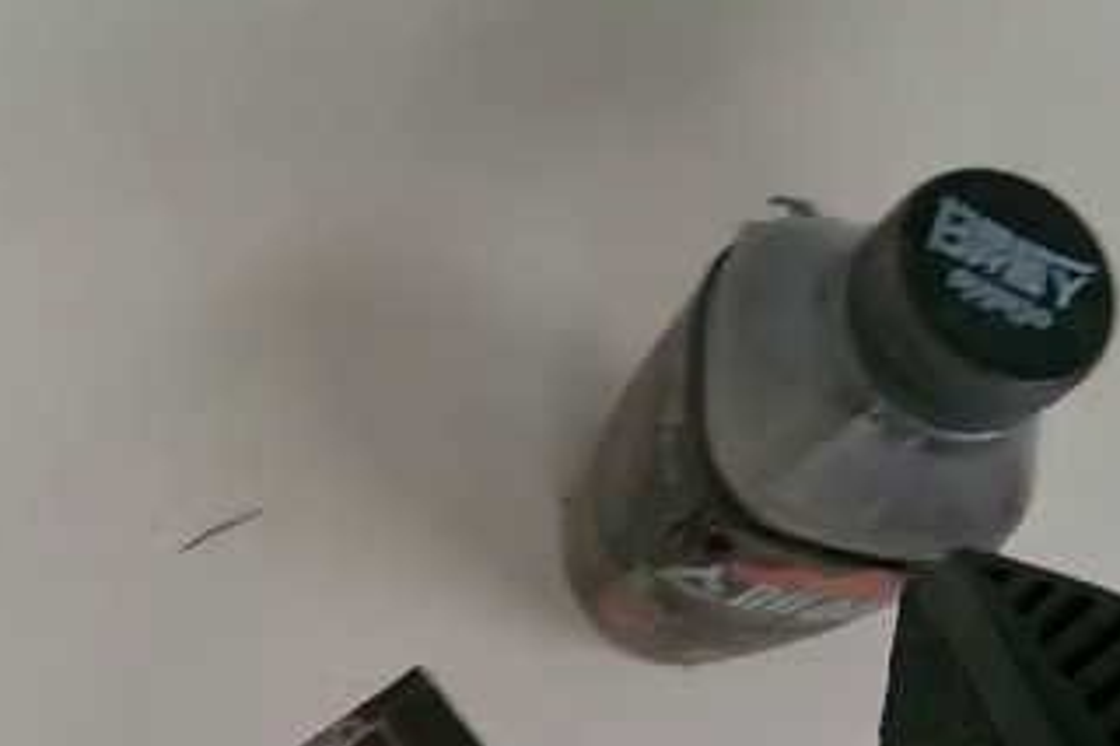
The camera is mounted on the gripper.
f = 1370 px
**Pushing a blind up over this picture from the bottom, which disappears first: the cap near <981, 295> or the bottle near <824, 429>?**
The bottle.

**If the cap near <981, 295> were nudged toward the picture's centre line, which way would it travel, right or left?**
Left.

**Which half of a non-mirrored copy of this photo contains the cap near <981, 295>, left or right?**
Right.

